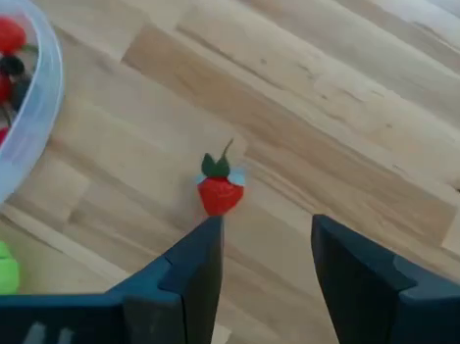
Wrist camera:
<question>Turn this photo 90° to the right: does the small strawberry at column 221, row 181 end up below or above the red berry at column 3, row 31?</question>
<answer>below</answer>
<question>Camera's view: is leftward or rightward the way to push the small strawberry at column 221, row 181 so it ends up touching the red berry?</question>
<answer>leftward</answer>
